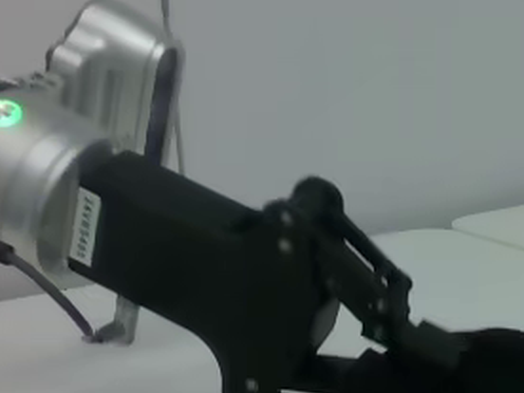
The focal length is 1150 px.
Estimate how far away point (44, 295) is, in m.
0.77
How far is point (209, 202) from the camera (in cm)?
42.4
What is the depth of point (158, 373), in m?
0.60
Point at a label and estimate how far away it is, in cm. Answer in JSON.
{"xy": [88, 202], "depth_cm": 42.6}
